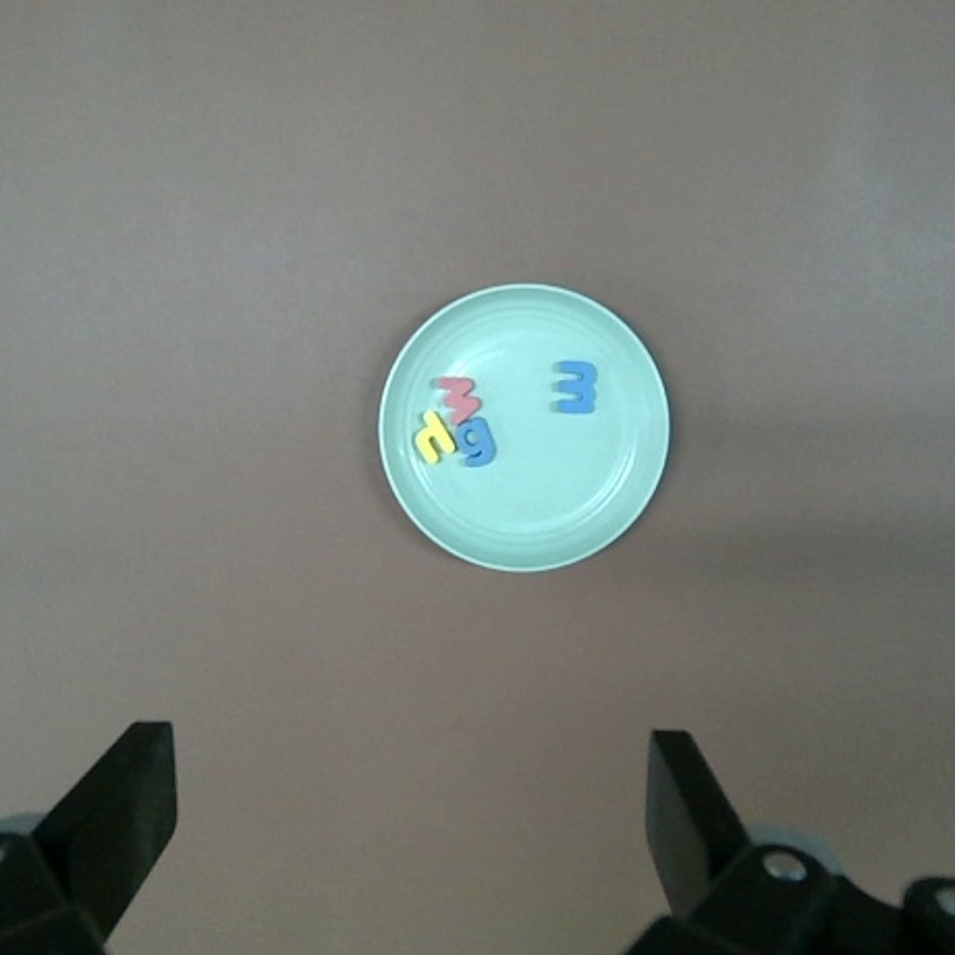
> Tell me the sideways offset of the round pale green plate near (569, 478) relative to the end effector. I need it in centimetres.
It's 8.6 cm to the right.
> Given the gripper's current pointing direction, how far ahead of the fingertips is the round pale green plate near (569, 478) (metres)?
Estimated 0.419 m.
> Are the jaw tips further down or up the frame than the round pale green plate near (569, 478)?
In the frame, the jaw tips appear further down.
